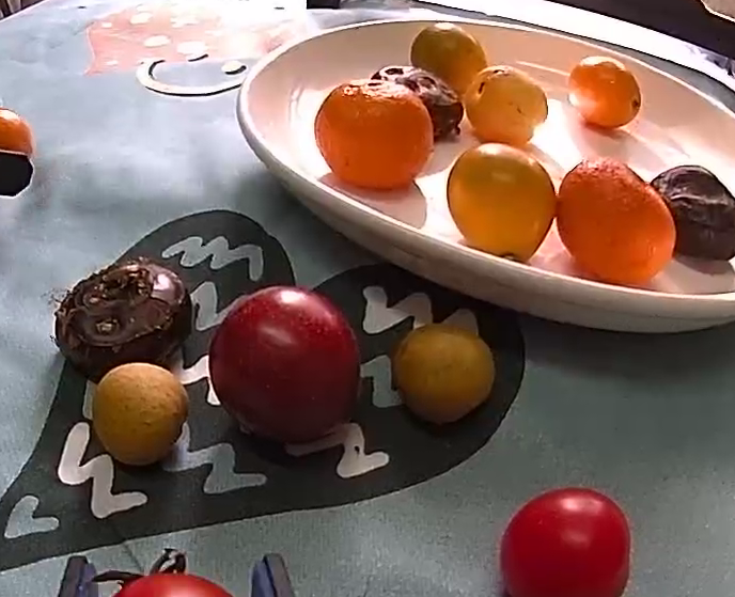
Q1. How far off is the dark red plum from whoever took this picture? A rough figure will do.
A1. Roughly 0.15 m.

Q2. Is the spot at pixel <577, 100> nearer to the point the photo was taken from than the spot at pixel <103, 235>?
A2. No.

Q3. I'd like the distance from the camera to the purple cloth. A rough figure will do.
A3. I can't answer that: there isn't a purple cloth in the photo.

Q4. I want to know how far the spot at pixel <204, 178> is from the camera. A rough figure will do.
A4. Roughly 0.27 m.

